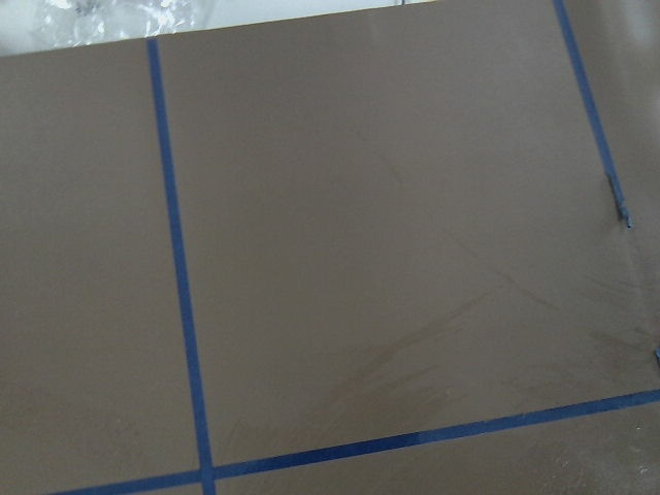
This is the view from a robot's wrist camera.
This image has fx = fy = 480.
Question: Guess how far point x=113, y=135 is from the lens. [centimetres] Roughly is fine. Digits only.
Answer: 39

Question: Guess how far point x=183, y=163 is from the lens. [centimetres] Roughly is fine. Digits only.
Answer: 39

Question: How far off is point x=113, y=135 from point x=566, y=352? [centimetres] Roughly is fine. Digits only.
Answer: 42

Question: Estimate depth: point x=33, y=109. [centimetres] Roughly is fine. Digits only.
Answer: 39

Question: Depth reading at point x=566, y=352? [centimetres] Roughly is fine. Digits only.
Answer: 40

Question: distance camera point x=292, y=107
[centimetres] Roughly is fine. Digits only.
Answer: 40

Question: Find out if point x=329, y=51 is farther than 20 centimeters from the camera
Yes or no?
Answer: yes

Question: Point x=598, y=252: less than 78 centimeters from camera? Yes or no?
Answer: yes

